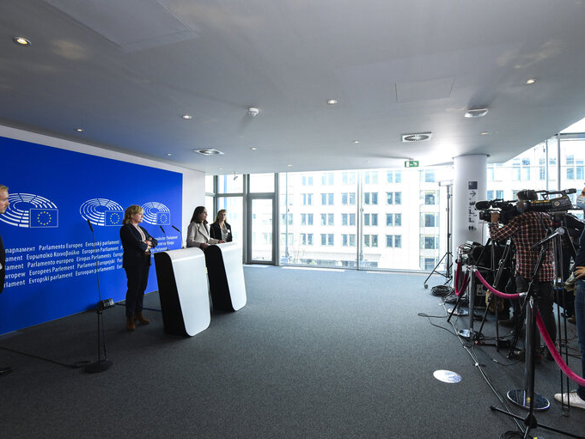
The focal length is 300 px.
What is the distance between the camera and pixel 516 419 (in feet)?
6.75

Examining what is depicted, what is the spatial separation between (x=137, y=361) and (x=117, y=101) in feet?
9.17

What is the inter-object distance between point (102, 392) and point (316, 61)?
10.8 ft

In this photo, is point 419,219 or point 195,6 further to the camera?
point 419,219

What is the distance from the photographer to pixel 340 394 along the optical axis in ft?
7.97

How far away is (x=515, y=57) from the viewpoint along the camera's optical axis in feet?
7.58

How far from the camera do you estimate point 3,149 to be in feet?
13.5

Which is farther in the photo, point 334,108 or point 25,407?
point 334,108

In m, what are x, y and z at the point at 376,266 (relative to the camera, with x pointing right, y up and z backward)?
(2.42, -1.35, -8.42)

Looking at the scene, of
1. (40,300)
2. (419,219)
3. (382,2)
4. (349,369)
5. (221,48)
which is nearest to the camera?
(382,2)

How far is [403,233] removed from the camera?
8212mm

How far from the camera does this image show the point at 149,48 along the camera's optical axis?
234 cm

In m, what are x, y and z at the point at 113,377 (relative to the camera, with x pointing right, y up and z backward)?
(-1.64, -1.45, -2.83)

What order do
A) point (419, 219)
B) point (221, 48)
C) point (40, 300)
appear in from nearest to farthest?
point (221, 48), point (40, 300), point (419, 219)

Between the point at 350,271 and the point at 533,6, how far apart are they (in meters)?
6.98

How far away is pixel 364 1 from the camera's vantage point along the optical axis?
5.80 feet

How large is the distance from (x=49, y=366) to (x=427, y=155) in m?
6.67

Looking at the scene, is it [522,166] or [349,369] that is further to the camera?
[522,166]

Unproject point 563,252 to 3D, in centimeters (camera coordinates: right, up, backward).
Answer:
(375, -45, -395)

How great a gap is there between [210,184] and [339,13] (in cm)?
864

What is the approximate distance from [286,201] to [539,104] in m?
6.89

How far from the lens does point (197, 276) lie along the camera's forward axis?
4.00 meters

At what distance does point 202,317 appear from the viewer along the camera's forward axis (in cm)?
402
